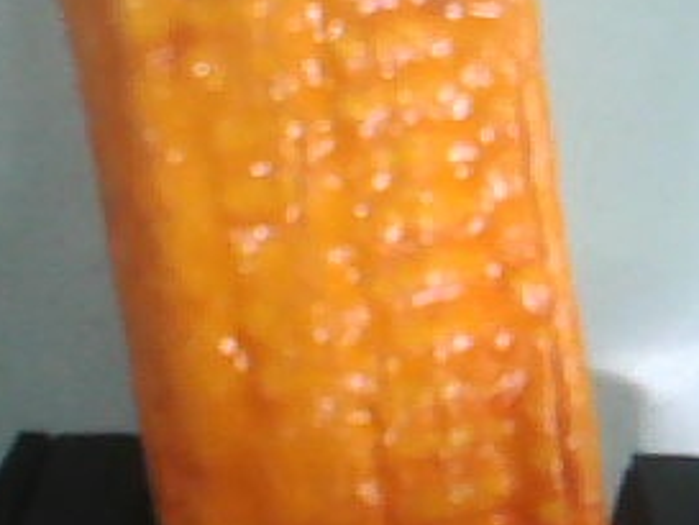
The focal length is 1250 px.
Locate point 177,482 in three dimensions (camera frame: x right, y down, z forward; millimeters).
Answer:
(-13, 16, 94)

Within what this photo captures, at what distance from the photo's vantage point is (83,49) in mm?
93

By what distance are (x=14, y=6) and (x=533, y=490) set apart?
0.070m

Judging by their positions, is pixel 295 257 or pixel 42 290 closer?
pixel 295 257

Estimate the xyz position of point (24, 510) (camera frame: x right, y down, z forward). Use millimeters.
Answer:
(-26, 20, 101)

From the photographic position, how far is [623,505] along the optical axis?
0.357 feet

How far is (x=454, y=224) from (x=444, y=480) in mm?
19

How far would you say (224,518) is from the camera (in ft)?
0.303

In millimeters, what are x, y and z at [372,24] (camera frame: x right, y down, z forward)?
(2, -17, 90)

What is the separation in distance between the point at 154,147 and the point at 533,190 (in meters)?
0.028

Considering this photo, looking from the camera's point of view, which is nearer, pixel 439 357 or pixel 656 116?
pixel 439 357

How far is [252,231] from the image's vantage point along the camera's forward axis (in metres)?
0.090

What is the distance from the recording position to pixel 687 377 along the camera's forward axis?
136 millimetres

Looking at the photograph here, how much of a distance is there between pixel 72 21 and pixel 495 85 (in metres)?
0.032

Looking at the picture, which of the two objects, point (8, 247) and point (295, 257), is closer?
point (295, 257)

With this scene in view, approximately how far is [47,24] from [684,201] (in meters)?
0.069

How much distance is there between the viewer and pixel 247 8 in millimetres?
89

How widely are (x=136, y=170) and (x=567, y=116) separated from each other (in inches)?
2.27

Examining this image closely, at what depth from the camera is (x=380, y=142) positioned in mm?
90

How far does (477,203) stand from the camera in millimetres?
92

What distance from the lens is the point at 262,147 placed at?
89mm
